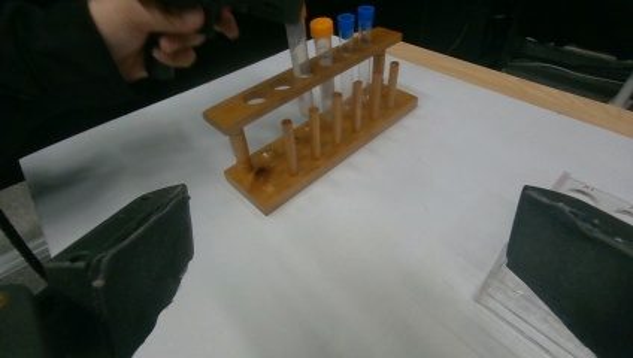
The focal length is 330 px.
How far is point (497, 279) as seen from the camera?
23.4cm

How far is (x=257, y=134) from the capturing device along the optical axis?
0.390 meters

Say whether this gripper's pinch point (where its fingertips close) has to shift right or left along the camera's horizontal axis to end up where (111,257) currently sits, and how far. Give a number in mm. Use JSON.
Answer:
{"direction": "left", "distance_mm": 45}

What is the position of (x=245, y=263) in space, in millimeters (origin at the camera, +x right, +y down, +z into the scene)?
(-56, 68, 262)

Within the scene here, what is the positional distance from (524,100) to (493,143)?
145mm

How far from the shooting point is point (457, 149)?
343mm

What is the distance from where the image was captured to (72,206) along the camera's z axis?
322 millimetres

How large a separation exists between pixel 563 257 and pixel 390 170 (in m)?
0.258

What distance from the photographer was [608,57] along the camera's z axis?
1.692m

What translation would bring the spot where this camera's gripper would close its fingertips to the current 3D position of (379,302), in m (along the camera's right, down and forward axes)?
(0.037, 0.079, 0.119)

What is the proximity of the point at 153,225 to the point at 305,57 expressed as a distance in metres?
0.255

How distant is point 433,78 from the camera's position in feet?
1.489

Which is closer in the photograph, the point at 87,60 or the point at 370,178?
the point at 87,60

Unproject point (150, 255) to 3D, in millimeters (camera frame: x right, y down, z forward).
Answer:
(-35, 16, 68)

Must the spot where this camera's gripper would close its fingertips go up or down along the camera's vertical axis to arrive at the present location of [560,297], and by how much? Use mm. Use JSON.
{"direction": "down", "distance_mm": 18}

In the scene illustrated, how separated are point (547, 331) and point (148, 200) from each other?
0.248 meters

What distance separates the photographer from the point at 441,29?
55.97 inches

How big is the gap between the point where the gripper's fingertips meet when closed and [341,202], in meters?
0.191

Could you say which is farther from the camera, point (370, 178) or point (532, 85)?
point (532, 85)

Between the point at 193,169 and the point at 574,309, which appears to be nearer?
the point at 574,309

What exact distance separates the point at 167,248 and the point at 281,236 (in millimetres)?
207

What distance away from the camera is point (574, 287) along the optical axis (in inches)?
2.72

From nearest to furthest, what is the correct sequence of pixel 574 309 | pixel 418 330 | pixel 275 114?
pixel 574 309
pixel 418 330
pixel 275 114

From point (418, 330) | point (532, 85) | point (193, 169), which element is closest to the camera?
point (418, 330)

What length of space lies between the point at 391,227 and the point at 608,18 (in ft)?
6.944

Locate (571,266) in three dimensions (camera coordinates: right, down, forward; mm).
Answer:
(55, 19, 69)

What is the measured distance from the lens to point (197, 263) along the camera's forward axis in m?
0.265
